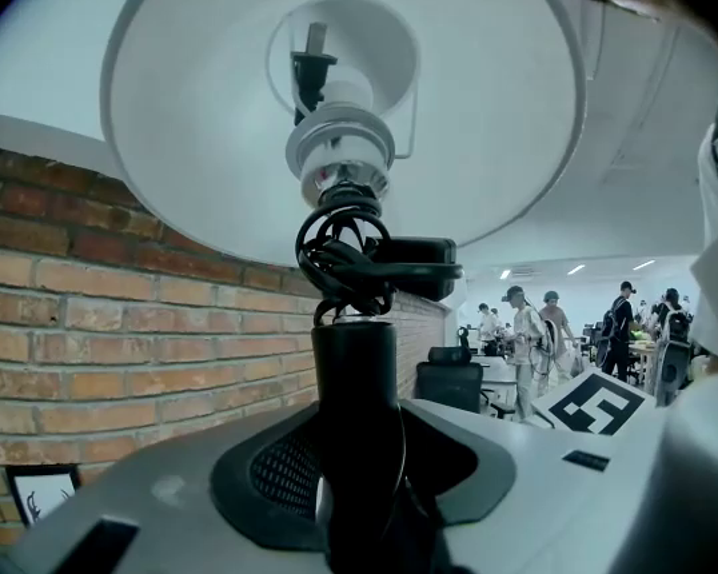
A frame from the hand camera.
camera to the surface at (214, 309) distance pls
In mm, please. 375
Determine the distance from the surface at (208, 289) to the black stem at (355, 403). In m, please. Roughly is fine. 0.44
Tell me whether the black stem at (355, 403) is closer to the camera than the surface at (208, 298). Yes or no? yes
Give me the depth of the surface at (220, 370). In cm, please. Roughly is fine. 36
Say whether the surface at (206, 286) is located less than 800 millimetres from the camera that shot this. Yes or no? yes
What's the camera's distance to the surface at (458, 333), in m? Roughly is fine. 3.00
